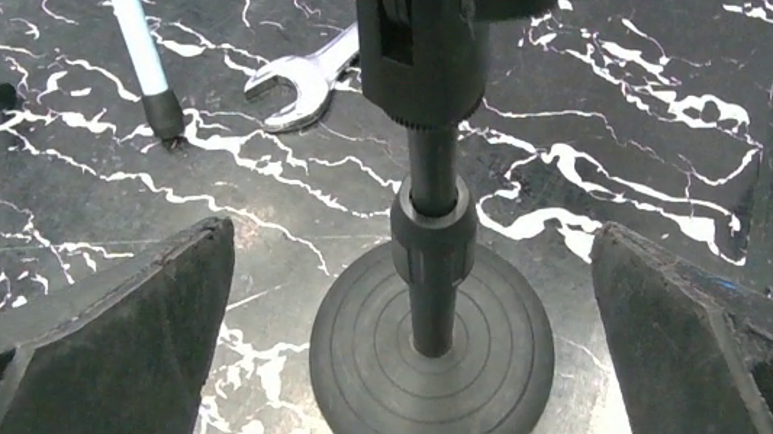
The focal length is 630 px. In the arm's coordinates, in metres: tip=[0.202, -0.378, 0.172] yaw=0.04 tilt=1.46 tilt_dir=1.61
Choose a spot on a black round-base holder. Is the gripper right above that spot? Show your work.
Black round-base holder: pixel (430, 418)
Spot straight below the gripper: (410, 234)
Error right in the image ≈ 0.006 m
Error up in the image ≈ -0.012 m
Image right, in the arm's axes = (cos(yaw), sin(yaw)) = (cos(0.04), sin(0.04)) = (0.999, 0.040)
Image up, in the arm's axes = (-sin(yaw), cos(yaw)) = (-0.040, 0.999)
Move = error right · image right + error up · image up = 0.006 · (0.999, 0.040) + (-0.012) · (-0.040, 0.999) = (0.006, -0.012) m
Target = tip + move = (0.202, -0.378) + (0.006, -0.012) = (0.208, -0.390) m
Length of the move = √(0.006² + (-0.012)²) = 0.013 m
Lined up (within 0.02 m)? 0.013 < 0.02, so yes
